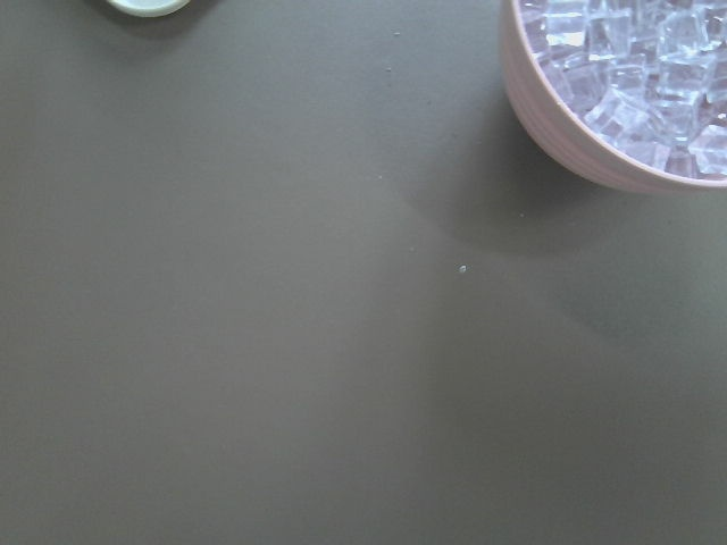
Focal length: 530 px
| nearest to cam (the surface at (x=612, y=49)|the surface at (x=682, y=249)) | The surface at (x=612, y=49). |
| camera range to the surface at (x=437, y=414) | 34 cm. |
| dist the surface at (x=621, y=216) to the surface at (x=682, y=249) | 5 cm. |
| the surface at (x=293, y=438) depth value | 32 cm. |
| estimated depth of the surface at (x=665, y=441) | 36 cm. |
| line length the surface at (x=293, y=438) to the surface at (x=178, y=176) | 18 cm. |
